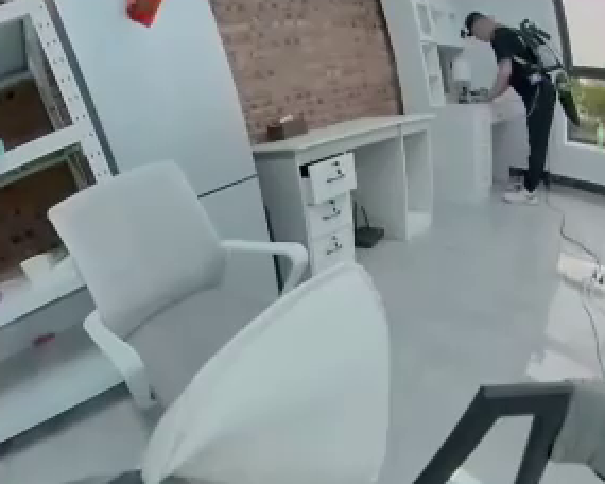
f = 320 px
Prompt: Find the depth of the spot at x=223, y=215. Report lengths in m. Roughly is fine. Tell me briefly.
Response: The depth of the spot at x=223, y=215 is 1.2 m.

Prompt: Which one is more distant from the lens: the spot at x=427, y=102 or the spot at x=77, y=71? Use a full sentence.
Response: Comparing how far the spot at x=427, y=102 and the spot at x=77, y=71 are from the camera, the farther is the spot at x=427, y=102.

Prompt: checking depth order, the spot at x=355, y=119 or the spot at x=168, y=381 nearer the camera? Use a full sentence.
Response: Between the spot at x=355, y=119 and the spot at x=168, y=381, the one closer to the camera is the spot at x=168, y=381.

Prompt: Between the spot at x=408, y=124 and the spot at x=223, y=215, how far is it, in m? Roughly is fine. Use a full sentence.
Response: The distance from the spot at x=223, y=215 to the spot at x=408, y=124 is 1.4 m.

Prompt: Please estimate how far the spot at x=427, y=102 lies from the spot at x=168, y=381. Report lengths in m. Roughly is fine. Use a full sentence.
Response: The estimated distance from the spot at x=168, y=381 to the spot at x=427, y=102 is 2.9 m.

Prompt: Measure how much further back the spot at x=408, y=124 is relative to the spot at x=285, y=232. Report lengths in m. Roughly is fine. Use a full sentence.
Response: Behind the spot at x=285, y=232, at a greater camera distance, sits the spot at x=408, y=124, by 0.3 m.

